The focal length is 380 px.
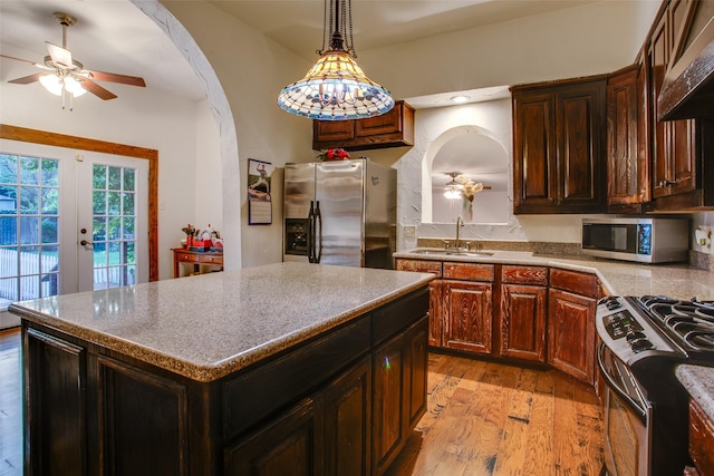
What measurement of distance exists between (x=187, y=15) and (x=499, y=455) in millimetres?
3486

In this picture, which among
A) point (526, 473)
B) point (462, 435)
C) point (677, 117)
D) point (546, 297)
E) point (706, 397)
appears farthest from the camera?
point (546, 297)

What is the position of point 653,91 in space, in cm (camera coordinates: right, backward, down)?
(164, -213, -81)

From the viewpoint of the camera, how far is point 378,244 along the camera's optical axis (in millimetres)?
3678

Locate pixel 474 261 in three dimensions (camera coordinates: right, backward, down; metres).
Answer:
(0.94, -3.07, 0.19)

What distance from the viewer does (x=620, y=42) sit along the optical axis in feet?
10.1

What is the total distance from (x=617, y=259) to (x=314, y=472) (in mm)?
2574

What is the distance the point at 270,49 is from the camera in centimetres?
367

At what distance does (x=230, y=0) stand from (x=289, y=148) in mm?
1359

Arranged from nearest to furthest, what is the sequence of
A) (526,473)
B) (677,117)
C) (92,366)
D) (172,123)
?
(92,366), (677,117), (526,473), (172,123)

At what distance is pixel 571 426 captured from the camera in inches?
86.0

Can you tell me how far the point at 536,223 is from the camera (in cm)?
347

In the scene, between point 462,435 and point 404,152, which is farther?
point 404,152

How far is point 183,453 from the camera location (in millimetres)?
882

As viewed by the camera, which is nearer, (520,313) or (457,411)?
(457,411)

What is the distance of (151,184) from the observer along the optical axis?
514 centimetres

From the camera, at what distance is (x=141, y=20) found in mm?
3328

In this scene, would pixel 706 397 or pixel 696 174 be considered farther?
pixel 696 174

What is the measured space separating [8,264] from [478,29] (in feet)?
17.3

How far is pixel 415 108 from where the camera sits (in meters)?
3.91

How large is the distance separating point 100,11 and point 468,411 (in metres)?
4.14

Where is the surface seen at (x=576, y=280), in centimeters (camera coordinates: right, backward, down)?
(149, -261, 29)

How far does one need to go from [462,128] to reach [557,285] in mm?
1802
